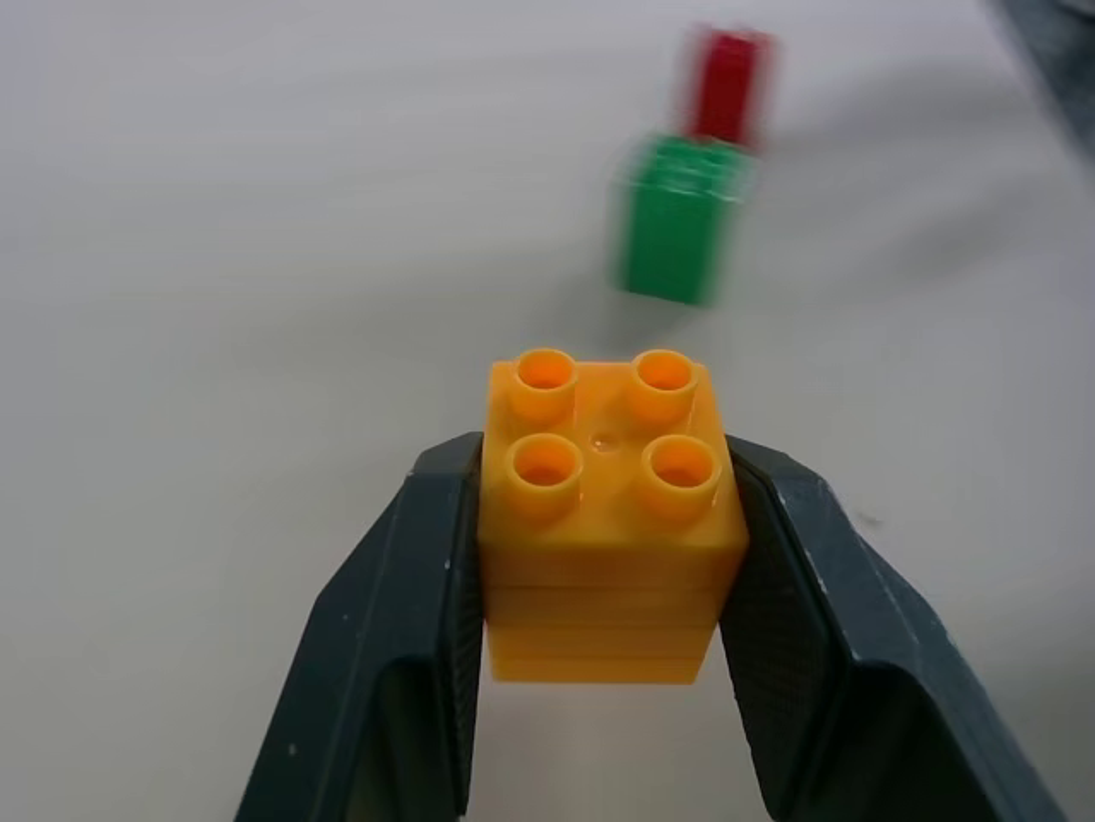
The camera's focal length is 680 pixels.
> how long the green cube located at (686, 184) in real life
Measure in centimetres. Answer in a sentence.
In real life, the green cube located at (686, 184) is about 5.0 cm long.
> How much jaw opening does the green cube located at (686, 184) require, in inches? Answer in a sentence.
The physical width of the green cube located at (686, 184) comes out to 1.2 in.
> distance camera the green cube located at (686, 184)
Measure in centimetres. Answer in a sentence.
Along the camera's viewing axis, the green cube located at (686, 184) is 19.9 cm out.
